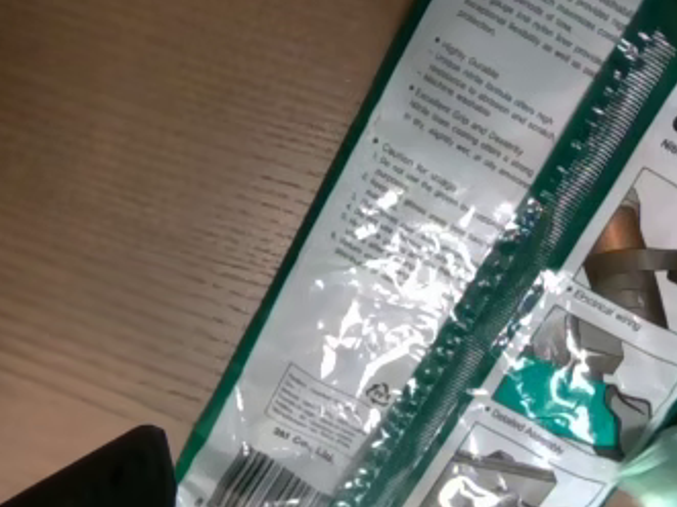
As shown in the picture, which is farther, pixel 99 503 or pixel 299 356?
pixel 299 356

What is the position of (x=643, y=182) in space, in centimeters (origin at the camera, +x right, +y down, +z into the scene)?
(8.7, -2.0, 17.8)

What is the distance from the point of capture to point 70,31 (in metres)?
0.21

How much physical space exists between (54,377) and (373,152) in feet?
0.47

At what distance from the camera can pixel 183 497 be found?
0.850 feet

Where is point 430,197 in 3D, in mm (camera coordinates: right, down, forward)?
(28, -17, 198)

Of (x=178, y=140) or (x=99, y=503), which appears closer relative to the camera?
(x=99, y=503)

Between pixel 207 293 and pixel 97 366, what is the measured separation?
0.05 meters

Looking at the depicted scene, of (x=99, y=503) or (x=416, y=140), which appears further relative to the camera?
(x=416, y=140)

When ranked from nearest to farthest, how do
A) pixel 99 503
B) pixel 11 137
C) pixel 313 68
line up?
1. pixel 99 503
2. pixel 313 68
3. pixel 11 137

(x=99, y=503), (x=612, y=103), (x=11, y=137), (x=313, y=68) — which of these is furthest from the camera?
(x=11, y=137)

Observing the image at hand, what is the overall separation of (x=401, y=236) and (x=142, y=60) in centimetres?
9.6

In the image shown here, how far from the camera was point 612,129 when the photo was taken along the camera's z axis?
17.8cm

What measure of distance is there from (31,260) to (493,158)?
0.521 ft

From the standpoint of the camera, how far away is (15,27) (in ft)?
0.71

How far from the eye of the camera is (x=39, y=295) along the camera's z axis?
0.805ft

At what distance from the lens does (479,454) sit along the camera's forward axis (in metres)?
0.21

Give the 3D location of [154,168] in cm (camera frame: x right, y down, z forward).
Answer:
(-5.7, -2.7, 22.2)

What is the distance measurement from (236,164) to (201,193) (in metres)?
0.01

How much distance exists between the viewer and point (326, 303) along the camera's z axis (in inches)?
8.79

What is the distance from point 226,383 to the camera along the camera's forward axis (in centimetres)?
24.2

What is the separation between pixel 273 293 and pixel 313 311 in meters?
0.01

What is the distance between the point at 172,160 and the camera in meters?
0.22
